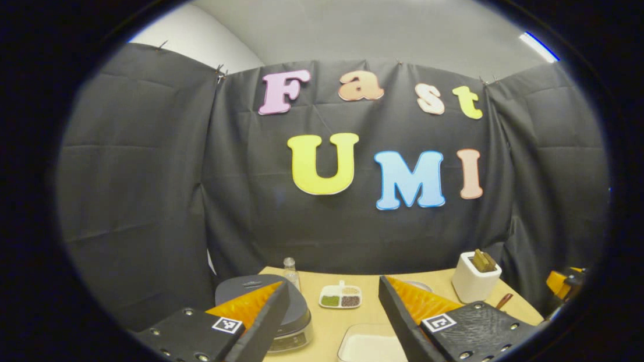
> Which one is closer to the lens, the white toaster seen at [475, 280] or the point at [382, 170], in this image?
The white toaster seen at [475, 280].
> Which is farther out, the point at [297, 59] or the point at [209, 248]?
The point at [297, 59].
> Give me the depth of the point at [464, 159].
About 83.5 centimetres.
> Find the depth of the point at [229, 143].
About 94.6 centimetres.
> Tell me the distance from the viewpoint to the point at [313, 60].
About 95.4 centimetres.
> In this image, is the point at [492, 167] over 200 centimetres away from the camera? Return a boolean.
False
